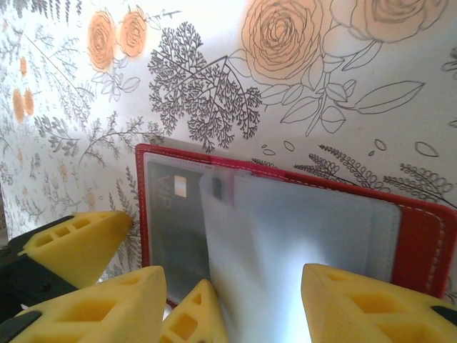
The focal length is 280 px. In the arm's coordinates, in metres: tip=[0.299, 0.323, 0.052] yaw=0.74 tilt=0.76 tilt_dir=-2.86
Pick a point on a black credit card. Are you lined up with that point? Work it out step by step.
Black credit card: pixel (176, 219)
Where the gripper would land if it went straight down: (277, 250)
Error right in the picture ≈ -0.066 m
Error up in the picture ≈ 0.001 m
Picture right, in the arm's axes = (cos(yaw), sin(yaw)) = (cos(0.74), sin(0.74)) = (0.738, 0.674)
Picture up, in the arm's axes = (-sin(yaw), cos(yaw)) = (-0.674, 0.738)
Move = error right × picture right + error up × picture up = -0.066 × (0.738, 0.674) + 0.001 × (-0.674, 0.738) = (-0.049, -0.044) m
Target = tip + move = (0.299, 0.323) + (-0.049, -0.044) = (0.250, 0.279) m
Length of the move = √((-0.049)² + (-0.044)²) = 0.066 m
Lined up (within 0.02 m)? 0.066 ≥ 0.02, so no
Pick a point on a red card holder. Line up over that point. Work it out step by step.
Red card holder: pixel (427, 234)
Where the gripper would land if it went straight down: (277, 250)
Error right in the picture ≈ 0.050 m
Error up in the picture ≈ 0.016 m
Picture right, in the arm's axes = (cos(yaw), sin(yaw)) = (cos(0.74), sin(0.74)) = (0.738, 0.674)
Picture up, in the arm's axes = (-sin(yaw), cos(yaw)) = (-0.674, 0.738)
Move = error right × picture right + error up × picture up = 0.050 × (0.738, 0.674) + 0.016 × (-0.674, 0.738) = (0.026, 0.046) m
Target = tip + move = (0.299, 0.323) + (0.026, 0.046) = (0.325, 0.369) m
Length of the move = √(0.026² + 0.046²) = 0.053 m
Lined up already (within 0.02 m)? 0.053 ≥ 0.02, so no
